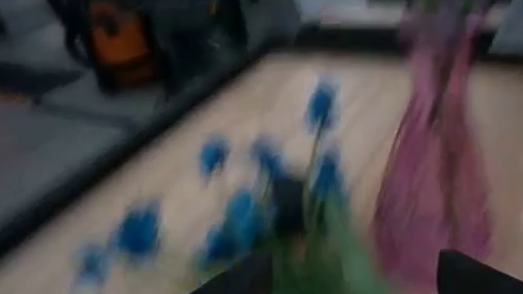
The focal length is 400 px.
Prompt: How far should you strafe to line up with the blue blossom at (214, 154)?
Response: From here, 0.08 metres left.

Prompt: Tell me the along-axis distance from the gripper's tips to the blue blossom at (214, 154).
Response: 0.17 metres.

